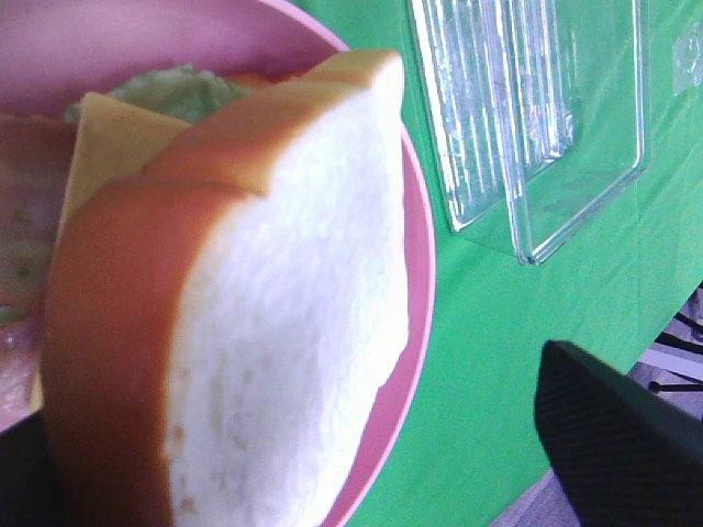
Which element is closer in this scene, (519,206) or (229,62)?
(229,62)

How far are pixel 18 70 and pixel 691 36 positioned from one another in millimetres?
503

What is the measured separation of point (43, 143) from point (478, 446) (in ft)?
0.985

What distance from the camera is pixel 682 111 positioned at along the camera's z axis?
47.0 cm

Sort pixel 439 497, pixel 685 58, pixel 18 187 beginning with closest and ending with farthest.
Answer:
pixel 18 187, pixel 439 497, pixel 685 58

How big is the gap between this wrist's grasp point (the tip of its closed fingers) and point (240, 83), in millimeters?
95

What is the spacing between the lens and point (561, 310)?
1.256 feet

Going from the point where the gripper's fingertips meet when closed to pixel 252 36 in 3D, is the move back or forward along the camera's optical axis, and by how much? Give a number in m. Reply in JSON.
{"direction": "forward", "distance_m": 0.046}

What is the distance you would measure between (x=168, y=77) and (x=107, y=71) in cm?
1.6

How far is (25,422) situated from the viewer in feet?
0.281

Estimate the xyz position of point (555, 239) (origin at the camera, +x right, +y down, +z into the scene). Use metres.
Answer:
(0.099, 0.000, 0.263)

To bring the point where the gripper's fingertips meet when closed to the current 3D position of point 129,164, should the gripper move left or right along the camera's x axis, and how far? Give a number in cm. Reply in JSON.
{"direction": "left", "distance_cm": 5.5}

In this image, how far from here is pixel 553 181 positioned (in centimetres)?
32.8

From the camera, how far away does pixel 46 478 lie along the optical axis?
0.075 metres

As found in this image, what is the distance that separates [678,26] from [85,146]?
0.468m

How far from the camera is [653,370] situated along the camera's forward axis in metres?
2.622

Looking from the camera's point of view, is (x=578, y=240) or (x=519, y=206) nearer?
(x=519, y=206)

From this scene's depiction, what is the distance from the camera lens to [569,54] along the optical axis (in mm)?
330

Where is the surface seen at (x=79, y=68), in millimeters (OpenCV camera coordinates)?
(-70, -44, 142)

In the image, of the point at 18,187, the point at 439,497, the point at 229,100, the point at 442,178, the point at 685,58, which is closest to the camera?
the point at 18,187

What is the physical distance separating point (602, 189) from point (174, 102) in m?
0.237

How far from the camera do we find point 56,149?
12.9cm

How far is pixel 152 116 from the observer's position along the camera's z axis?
138mm

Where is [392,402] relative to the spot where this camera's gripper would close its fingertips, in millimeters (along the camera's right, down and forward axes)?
(18, 37, 109)

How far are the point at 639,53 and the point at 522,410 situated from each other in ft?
0.759

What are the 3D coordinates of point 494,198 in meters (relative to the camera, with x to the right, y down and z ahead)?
(0.082, -0.023, 0.305)

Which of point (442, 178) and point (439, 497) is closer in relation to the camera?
point (442, 178)
